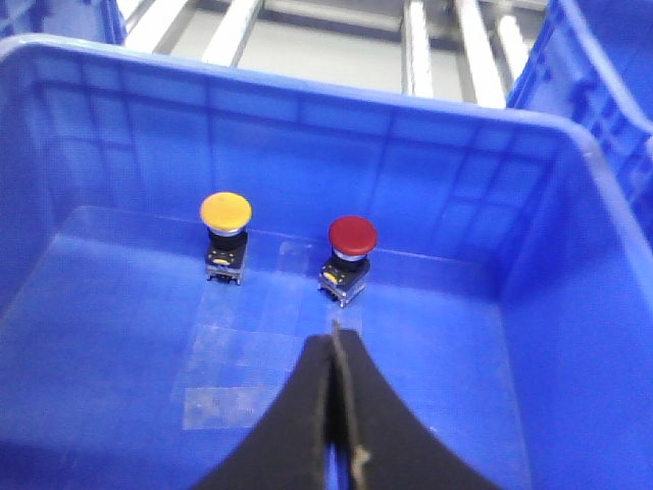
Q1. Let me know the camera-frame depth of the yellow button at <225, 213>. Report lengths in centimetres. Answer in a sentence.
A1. In this image, the depth of the yellow button at <225, 213> is roughly 38.4 centimetres.

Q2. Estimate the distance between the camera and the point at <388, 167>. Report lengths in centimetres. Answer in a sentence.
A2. The distance between the lens and the point at <388, 167> is 40.9 centimetres.

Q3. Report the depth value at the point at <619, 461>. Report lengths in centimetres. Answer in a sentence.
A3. The camera sees the point at <619, 461> at a depth of 26.9 centimetres.

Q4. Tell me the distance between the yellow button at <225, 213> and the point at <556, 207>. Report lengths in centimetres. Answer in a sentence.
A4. A string stretched from the yellow button at <225, 213> to the point at <556, 207> would measure 25.0 centimetres.

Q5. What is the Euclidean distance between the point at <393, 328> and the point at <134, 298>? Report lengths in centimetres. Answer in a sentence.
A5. The actual distance between the point at <393, 328> and the point at <134, 298> is close to 21.7 centimetres.

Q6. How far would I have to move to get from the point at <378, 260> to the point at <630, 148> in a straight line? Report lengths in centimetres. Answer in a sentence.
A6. The estimated distance from the point at <630, 148> to the point at <378, 260> is 22.6 centimetres.

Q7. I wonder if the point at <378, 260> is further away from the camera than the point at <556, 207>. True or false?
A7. true

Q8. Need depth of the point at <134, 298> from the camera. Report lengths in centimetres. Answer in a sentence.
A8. The point at <134, 298> has a depth from the camera of 41.4 centimetres.

